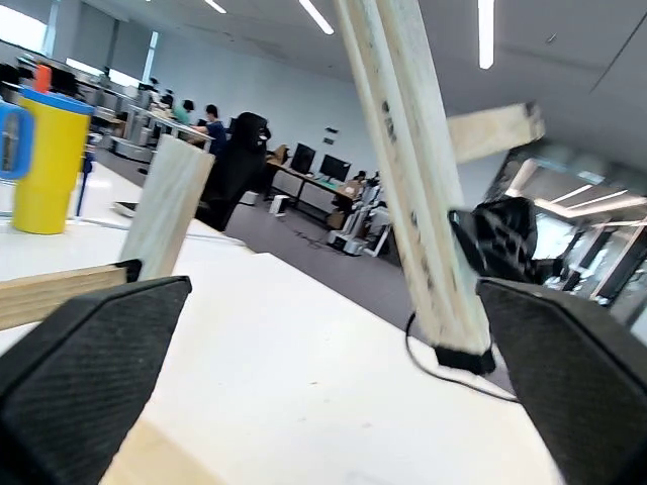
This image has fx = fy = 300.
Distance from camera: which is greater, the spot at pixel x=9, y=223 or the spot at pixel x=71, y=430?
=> The spot at pixel x=9, y=223.
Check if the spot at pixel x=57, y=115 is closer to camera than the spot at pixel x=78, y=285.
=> No.
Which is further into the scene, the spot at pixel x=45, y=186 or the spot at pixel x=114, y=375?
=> The spot at pixel x=45, y=186.
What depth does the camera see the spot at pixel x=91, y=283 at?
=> ~7.5 inches.
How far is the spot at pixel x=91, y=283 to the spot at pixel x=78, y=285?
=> ~0.3 inches.
